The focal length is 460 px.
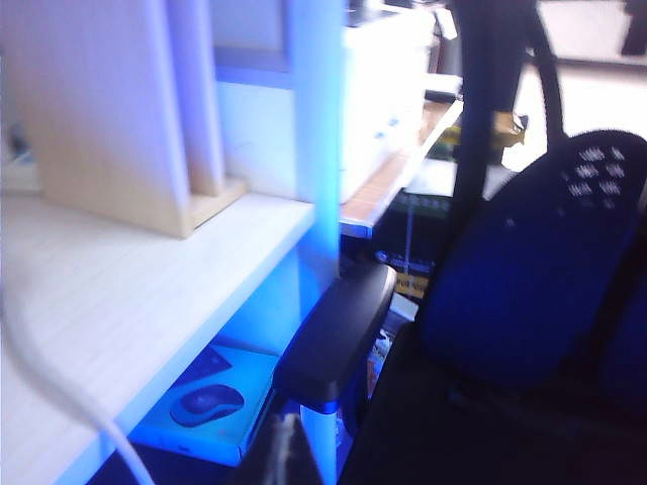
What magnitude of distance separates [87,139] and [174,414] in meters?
0.363

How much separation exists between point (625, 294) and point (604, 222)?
0.106 m

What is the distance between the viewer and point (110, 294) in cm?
40.3

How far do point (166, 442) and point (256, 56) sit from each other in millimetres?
493

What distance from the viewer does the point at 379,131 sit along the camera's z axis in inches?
28.65

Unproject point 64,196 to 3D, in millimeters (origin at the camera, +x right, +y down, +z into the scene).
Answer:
(-304, -54, 524)

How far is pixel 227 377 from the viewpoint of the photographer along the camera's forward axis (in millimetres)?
663

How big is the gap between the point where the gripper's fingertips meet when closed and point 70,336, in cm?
32.7

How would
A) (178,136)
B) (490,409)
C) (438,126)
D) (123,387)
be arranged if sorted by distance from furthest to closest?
(438,126), (490,409), (178,136), (123,387)

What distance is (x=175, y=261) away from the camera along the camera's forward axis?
0.449 meters

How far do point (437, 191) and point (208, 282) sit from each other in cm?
79.5

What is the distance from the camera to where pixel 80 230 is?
0.492 metres

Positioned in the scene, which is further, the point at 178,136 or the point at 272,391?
the point at 272,391

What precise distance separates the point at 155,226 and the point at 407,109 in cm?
54.4

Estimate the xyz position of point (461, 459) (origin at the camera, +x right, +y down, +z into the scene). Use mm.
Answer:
(160, 266, 569)

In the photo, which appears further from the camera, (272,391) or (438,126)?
(438,126)

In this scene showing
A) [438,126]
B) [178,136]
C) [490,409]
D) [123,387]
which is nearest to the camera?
[123,387]

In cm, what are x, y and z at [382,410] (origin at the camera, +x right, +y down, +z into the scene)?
(6.9, 22.8, 62.7)

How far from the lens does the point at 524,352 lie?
628mm

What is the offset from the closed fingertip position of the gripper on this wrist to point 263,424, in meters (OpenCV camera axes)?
(-0.084, 0.209, 0.532)

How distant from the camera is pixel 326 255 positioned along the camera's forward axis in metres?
0.587

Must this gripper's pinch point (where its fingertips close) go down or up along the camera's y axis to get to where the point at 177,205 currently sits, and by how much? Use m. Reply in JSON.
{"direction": "up", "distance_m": 0.076}

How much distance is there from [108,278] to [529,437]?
0.541m

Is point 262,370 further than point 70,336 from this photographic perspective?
Yes

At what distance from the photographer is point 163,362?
0.337 m

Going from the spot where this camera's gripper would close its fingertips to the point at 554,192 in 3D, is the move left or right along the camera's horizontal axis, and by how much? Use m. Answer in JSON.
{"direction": "right", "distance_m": 0.280}

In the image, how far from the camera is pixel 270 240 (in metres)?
0.486
